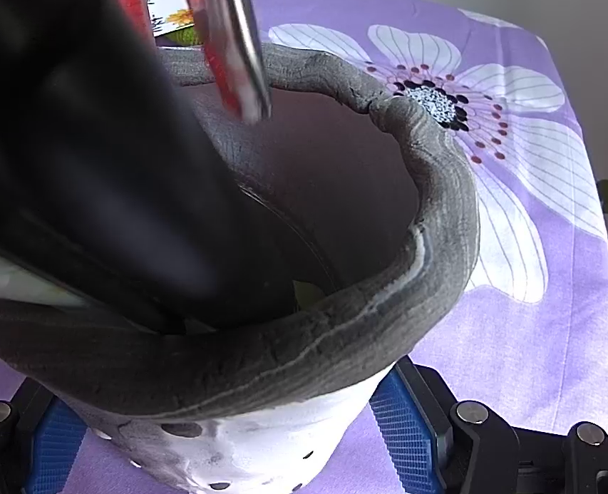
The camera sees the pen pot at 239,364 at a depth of 5.2 cm.
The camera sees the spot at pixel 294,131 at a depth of 8.2 cm.
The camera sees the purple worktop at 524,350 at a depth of 14.8 cm.
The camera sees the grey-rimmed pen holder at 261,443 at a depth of 6.8 cm.
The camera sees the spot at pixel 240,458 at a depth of 7.2 cm.
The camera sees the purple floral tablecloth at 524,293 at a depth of 16.5 cm.
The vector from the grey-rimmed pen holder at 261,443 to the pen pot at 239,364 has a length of 2.5 cm.
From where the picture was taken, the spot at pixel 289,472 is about 9.0 cm away.
